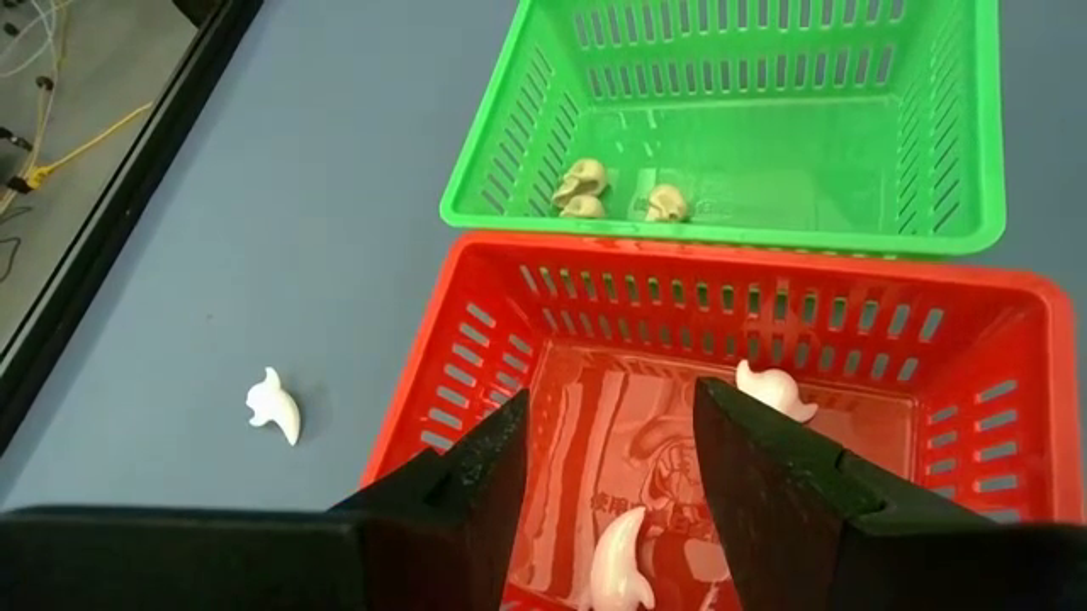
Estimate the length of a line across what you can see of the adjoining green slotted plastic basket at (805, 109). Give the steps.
Physical size ≈ 15.0 cm
Edges: (471, 128), (999, 128)
Size in pixels = 999 - 471 = 528 px
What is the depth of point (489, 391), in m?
0.18
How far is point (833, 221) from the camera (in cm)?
19.3
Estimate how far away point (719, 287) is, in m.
0.15
